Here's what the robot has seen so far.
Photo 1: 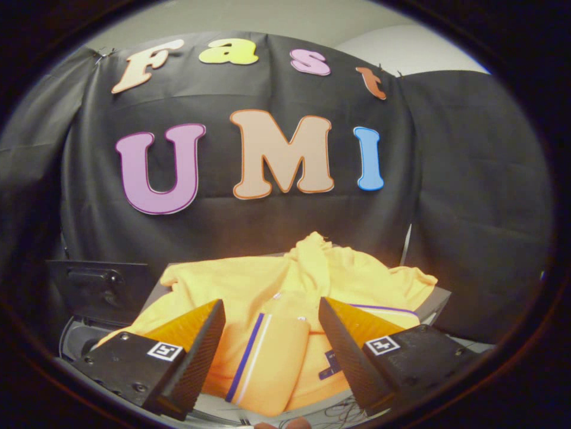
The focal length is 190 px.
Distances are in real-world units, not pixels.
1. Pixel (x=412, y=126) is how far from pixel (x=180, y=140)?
112.5 cm
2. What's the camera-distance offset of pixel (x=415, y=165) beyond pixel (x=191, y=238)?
31.1 cm
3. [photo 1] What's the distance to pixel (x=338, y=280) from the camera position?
19.3 cm
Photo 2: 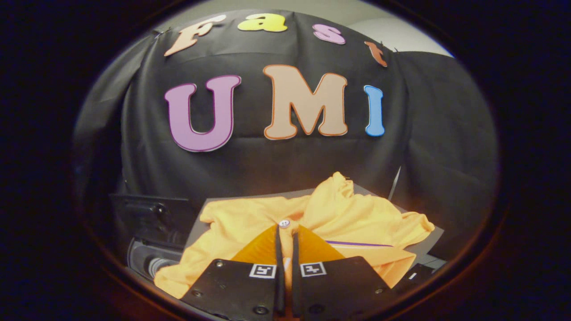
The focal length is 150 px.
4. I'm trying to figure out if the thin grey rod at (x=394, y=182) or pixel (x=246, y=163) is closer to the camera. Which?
pixel (x=246, y=163)
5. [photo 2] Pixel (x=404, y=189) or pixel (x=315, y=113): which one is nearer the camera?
pixel (x=315, y=113)
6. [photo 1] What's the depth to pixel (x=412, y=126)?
81.7 cm
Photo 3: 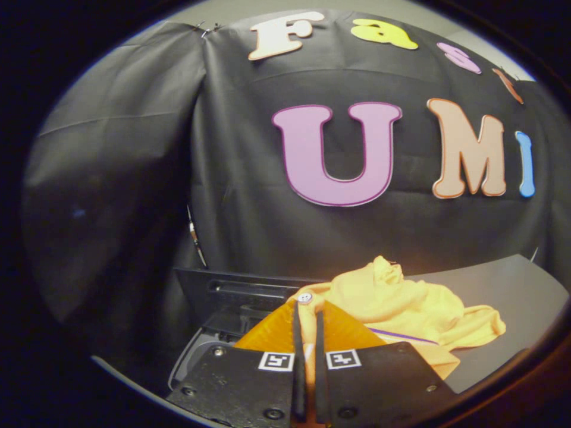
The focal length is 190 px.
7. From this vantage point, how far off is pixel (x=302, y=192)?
49.1 cm
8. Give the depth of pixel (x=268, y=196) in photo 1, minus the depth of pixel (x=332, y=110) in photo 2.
7.8 cm
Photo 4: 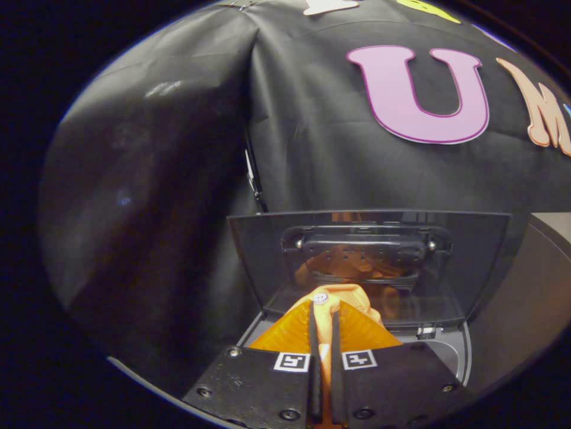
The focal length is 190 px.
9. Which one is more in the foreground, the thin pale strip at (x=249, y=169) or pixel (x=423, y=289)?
pixel (x=423, y=289)
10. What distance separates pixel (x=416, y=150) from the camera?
30.9 cm
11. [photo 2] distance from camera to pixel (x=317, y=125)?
50.3 cm
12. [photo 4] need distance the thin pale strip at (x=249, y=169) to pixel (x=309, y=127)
16.6 cm
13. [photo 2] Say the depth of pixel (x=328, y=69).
44.9 cm
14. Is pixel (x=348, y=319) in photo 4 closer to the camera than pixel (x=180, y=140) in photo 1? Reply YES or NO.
YES
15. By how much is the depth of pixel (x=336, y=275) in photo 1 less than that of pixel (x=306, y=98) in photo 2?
24.9 cm
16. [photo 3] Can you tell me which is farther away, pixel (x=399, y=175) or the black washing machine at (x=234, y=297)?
pixel (x=399, y=175)
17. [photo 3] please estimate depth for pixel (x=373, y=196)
43.3 cm
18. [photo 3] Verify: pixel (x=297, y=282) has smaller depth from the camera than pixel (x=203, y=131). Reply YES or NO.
YES
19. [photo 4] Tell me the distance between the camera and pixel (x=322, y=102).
35.5 cm
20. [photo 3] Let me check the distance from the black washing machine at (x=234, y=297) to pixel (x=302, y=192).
32.3 cm
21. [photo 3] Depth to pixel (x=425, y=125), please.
33.2 cm
